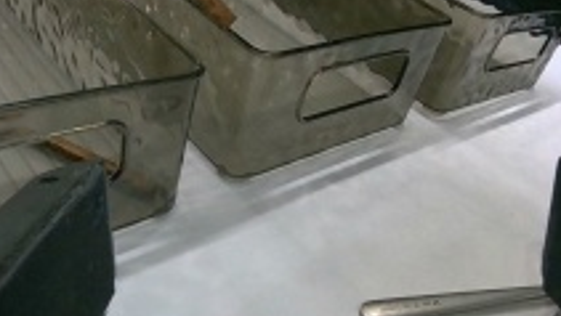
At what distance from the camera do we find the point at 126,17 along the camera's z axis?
0.265m

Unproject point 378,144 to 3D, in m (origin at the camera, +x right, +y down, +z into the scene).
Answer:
(0.061, -0.008, 0.360)

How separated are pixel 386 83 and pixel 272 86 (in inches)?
6.07

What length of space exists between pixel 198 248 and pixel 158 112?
0.068 metres

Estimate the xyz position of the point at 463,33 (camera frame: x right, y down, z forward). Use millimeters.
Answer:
(117, -80, 367)

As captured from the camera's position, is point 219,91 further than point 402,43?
No

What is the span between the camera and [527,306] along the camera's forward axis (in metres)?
0.276

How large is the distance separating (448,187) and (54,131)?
23.0 centimetres

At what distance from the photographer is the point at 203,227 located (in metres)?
0.268

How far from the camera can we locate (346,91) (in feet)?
1.310

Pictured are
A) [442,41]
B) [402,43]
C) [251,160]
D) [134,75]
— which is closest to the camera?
[134,75]

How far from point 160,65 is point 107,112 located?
0.052 m

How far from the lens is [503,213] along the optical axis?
0.334 meters

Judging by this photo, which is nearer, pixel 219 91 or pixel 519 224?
pixel 219 91

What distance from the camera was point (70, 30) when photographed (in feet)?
1.025

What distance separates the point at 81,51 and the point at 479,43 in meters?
0.244

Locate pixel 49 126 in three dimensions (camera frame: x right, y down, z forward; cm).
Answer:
(-7.7, -1.1, 19.3)

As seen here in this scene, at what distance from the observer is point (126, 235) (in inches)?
9.95

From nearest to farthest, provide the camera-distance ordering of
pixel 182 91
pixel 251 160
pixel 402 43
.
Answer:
pixel 182 91 → pixel 251 160 → pixel 402 43

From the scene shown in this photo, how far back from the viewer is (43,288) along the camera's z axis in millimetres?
72

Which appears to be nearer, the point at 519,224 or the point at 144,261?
the point at 144,261

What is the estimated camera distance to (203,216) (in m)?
0.273

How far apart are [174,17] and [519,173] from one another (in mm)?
238
